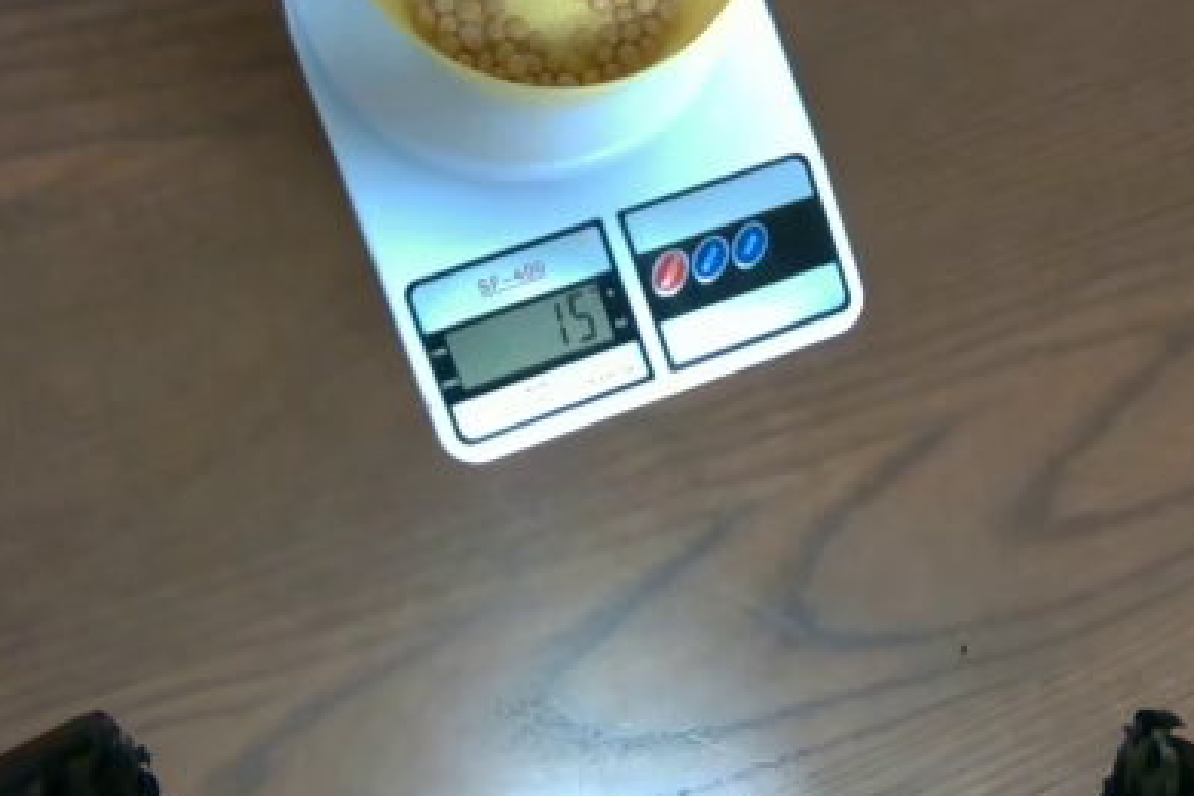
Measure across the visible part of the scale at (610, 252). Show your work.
Physical span ~ 15.0 cm
Edge pixels: (350, 190), (776, 36)
Apparent span = sqrt((776 - 350)**2 + (190 - 36)**2) = 453 px
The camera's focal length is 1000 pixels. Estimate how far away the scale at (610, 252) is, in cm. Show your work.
Distance = focal length * physical span / apparent span = 1000 * 15.0 / 453 = 33.1 cm
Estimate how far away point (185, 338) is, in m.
0.330
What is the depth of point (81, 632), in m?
0.323
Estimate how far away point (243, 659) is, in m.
0.328
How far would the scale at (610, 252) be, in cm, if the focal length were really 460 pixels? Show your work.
Distance = focal length * physical span / apparent span = 460 * 15.0 / 453 = 15.2 cm
